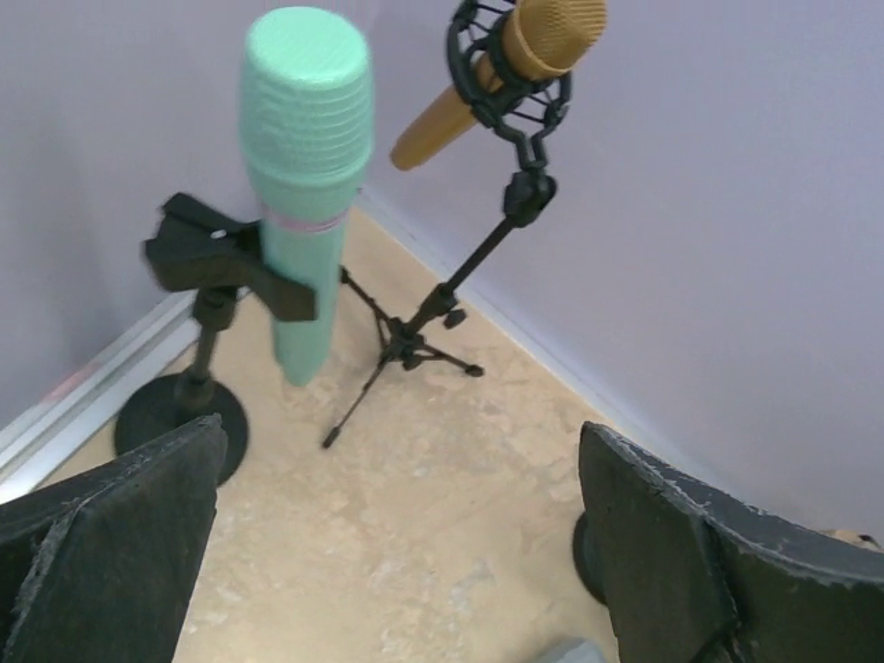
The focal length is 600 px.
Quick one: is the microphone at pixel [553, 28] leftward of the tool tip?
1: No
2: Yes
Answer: 1: No
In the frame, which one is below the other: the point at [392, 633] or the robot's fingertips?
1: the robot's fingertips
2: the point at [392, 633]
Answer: 2: the point at [392, 633]
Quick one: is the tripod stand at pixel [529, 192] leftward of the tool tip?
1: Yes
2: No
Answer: 2: No
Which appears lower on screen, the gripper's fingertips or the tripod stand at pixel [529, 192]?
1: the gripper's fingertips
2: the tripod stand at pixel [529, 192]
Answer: 1: the gripper's fingertips
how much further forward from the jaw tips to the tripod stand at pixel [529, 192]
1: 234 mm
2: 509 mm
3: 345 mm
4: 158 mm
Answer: 1: 234 mm
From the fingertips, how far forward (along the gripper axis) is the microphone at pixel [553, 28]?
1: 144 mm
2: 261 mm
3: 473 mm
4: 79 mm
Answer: 2: 261 mm
